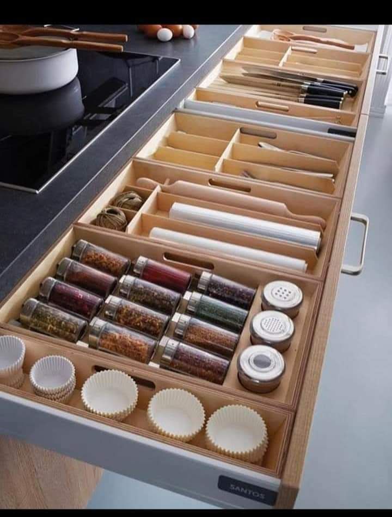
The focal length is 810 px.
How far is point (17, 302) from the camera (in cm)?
127.5
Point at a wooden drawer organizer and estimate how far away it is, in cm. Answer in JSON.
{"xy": [247, 155], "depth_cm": 170.0}
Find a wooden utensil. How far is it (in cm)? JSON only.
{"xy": [229, 199], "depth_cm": 151.9}
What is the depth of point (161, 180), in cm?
158.5
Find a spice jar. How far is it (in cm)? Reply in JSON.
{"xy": [193, 361], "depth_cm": 122.9}
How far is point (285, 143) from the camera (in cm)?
173.6
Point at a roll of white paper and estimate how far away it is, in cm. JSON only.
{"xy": [228, 248], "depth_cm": 141.0}
